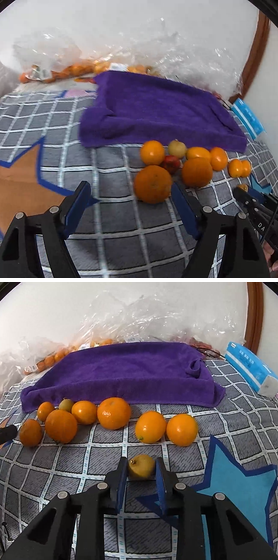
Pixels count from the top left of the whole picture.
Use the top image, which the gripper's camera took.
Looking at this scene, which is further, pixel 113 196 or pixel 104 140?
pixel 104 140

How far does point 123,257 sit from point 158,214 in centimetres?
6.0

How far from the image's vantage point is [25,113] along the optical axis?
181 mm

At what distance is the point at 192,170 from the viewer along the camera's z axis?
14.9 centimetres

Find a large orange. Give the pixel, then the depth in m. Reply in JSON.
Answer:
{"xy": [152, 184], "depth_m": 0.122}

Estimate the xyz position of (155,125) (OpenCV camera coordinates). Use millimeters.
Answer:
(22, -18, 178)

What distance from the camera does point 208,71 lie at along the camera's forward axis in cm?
33.1

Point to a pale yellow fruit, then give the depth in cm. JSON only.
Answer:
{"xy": [176, 148], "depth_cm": 17.7}

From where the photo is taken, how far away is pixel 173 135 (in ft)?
0.622

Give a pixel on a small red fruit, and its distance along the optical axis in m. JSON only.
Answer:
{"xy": [171, 164], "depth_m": 0.163}

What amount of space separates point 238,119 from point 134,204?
1.466 ft

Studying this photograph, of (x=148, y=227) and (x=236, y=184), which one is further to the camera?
(x=236, y=184)

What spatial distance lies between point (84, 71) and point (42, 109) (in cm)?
20.6

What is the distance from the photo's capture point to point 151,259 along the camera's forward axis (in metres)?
0.084

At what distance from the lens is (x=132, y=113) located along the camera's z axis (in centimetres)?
23.4

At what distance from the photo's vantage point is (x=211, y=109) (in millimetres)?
347

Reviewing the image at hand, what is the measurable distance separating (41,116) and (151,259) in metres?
0.263

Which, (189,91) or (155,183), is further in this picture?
(189,91)

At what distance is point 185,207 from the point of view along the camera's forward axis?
0.240 ft

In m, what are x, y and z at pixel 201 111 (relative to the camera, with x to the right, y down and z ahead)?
(0.166, -0.075, 0.318)
